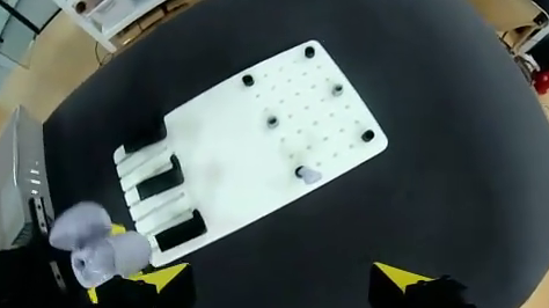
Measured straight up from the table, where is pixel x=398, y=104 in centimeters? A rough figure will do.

It's 0cm up.

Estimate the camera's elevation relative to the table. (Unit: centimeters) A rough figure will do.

It's 25cm up.

